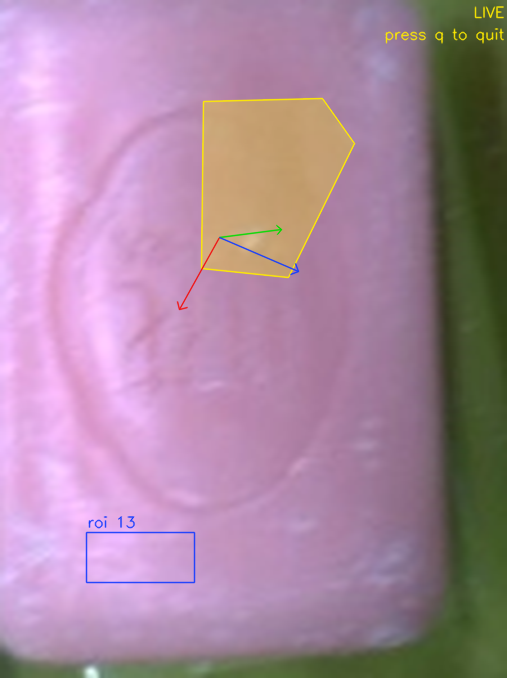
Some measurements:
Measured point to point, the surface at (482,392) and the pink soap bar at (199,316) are 0.05 m apart.
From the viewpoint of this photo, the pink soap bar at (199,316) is 0.10 m away.
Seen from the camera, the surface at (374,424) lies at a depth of 0.10 m.
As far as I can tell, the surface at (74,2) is 0.11 m from the camera.
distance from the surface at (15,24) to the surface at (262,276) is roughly 0.04 m
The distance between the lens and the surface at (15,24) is 0.10 m.
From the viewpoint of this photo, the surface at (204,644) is 0.10 m away.
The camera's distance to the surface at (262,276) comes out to 0.10 m.
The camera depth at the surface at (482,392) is 0.13 m.
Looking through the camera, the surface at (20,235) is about 0.10 m away.
